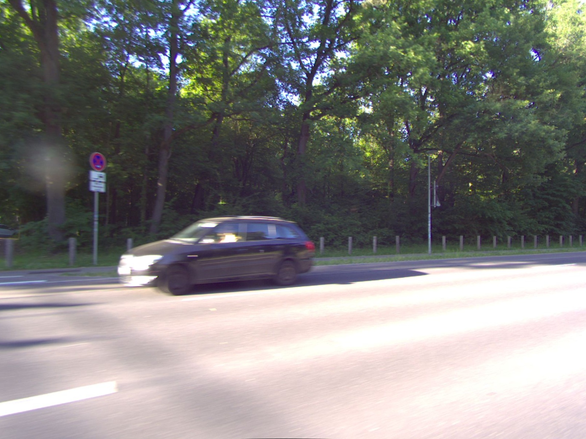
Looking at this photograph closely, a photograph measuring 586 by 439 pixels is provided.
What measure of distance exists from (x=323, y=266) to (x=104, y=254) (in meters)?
9.96

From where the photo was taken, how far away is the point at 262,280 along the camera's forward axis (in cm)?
825

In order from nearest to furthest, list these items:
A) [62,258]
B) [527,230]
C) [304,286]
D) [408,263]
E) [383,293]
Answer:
[383,293] < [304,286] < [408,263] < [62,258] < [527,230]

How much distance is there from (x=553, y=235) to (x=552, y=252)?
682 inches

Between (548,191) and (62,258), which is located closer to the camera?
(62,258)

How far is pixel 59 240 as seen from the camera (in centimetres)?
1416

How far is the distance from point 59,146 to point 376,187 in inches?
1468

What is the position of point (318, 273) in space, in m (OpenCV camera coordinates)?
(0.62, 1.25, 8.64)

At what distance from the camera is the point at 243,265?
7.60 m

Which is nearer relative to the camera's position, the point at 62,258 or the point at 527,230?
the point at 62,258

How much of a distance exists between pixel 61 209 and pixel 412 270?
13591 millimetres

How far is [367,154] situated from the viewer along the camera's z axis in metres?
38.7

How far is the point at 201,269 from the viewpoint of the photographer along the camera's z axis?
7.13m

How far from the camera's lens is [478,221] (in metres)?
27.1

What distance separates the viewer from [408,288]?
7800 mm

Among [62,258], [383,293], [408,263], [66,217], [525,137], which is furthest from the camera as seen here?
[525,137]

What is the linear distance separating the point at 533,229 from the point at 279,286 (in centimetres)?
2907

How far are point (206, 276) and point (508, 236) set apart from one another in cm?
2796

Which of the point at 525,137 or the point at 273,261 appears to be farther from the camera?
the point at 525,137

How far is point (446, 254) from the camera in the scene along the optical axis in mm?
15439

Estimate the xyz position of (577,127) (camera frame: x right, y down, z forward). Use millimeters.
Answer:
(23411, -7270, 30018)

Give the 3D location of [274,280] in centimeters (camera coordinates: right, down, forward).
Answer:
(-44, 135, 825)

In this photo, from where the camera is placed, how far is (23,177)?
18.4m
